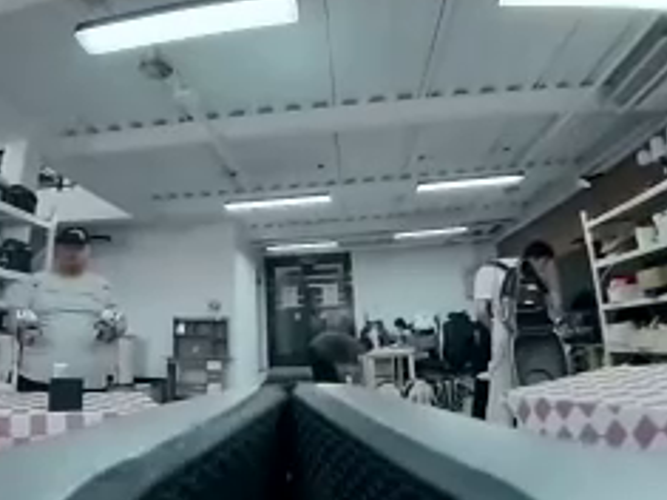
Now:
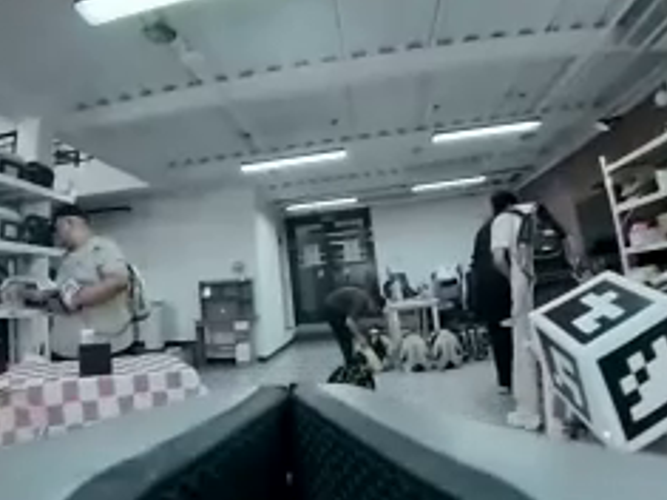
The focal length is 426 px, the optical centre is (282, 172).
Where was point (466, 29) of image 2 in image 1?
[456, 83]
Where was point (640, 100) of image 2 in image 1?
[622, 159]
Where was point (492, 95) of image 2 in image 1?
[477, 147]
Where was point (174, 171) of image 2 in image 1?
[157, 205]
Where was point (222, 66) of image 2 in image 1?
[214, 105]
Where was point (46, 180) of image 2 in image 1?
[29, 204]
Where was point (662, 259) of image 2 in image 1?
[640, 316]
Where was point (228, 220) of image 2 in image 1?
[207, 257]
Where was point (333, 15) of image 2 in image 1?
[327, 62]
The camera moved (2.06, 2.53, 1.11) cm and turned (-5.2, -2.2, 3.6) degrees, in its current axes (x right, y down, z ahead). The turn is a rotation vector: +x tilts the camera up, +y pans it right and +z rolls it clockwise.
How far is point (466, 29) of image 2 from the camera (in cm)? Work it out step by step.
Same point in image 1: (456, 83)
Lens distortion: too large to triangulate
Estimated depth ≈ 324.0 cm
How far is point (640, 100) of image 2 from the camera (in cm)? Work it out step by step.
Same point in image 1: (622, 159)
Lens distortion: too large to triangulate
Estimated depth ≈ 379.6 cm
